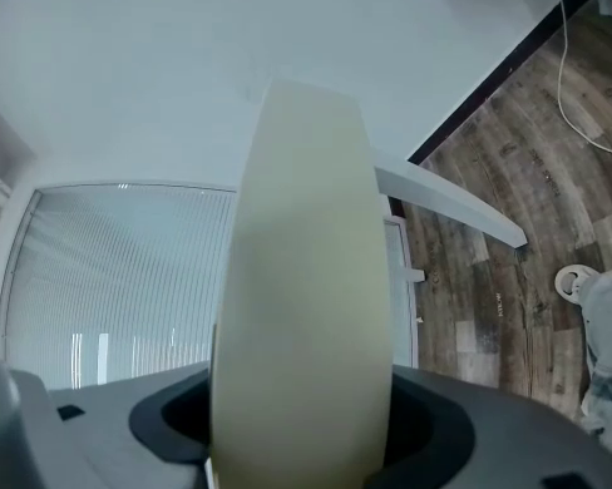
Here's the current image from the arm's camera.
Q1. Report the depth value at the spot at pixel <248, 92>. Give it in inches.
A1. 21.7in

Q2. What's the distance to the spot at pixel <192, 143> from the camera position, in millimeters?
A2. 664mm

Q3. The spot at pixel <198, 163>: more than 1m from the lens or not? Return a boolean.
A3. false

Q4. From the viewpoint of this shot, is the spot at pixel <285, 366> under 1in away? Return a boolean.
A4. false

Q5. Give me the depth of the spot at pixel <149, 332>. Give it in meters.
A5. 0.543m

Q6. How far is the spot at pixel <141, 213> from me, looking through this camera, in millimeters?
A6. 686mm

